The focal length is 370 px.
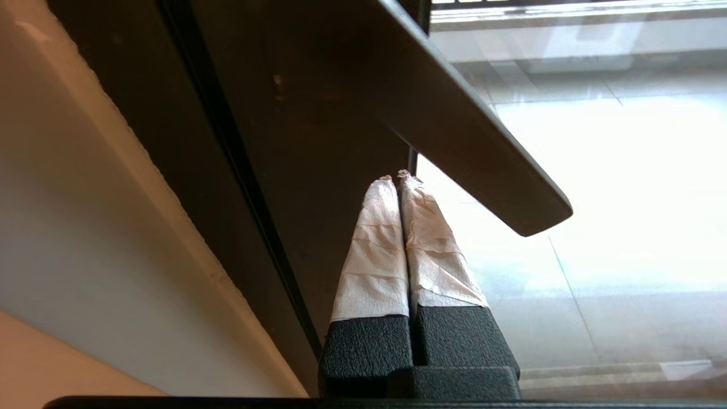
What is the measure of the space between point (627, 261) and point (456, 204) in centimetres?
58.9

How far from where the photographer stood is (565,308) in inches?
44.78

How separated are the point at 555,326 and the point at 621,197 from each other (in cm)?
62.8

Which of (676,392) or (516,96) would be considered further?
(516,96)

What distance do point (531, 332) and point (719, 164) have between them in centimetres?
112.0

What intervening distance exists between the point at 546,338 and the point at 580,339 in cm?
10.1

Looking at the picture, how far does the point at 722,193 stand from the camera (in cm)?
136.1

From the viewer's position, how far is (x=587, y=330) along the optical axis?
110.0cm

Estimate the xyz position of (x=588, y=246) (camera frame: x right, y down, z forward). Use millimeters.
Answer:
(777, 121, 1268)

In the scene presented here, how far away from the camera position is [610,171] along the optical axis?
1.464 m

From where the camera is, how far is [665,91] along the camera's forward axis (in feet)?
5.669

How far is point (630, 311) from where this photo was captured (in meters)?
1.138

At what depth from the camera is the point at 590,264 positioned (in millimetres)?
1229

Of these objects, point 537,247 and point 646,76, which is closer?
point 537,247

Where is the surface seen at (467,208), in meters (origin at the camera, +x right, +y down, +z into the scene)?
(0.386, -0.009, 1.367)

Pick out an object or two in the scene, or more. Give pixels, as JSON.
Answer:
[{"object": "handle", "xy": [471, 142]}]

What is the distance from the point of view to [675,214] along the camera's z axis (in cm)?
132.0
